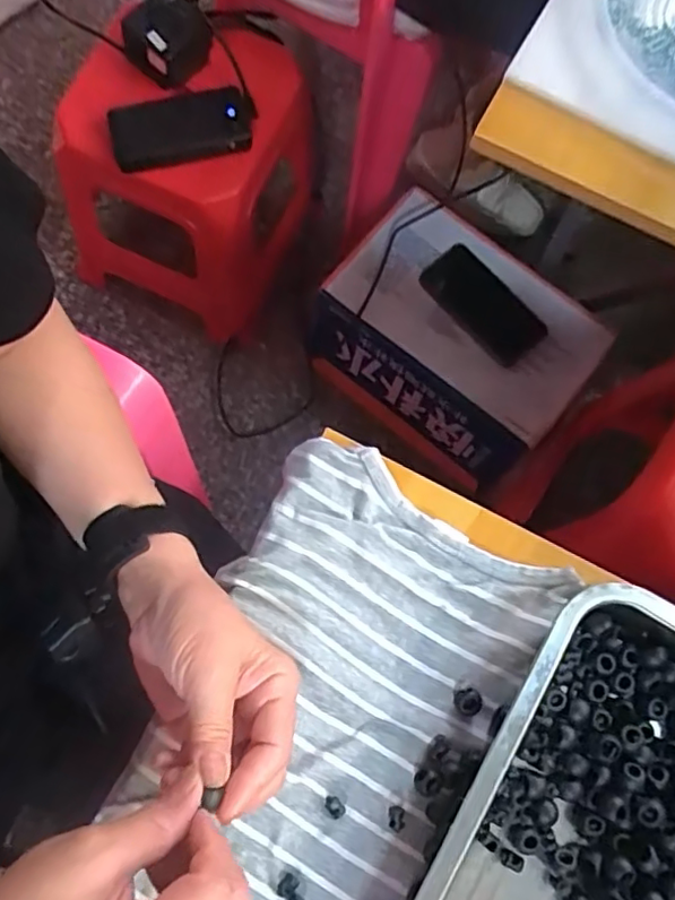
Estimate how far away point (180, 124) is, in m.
0.739
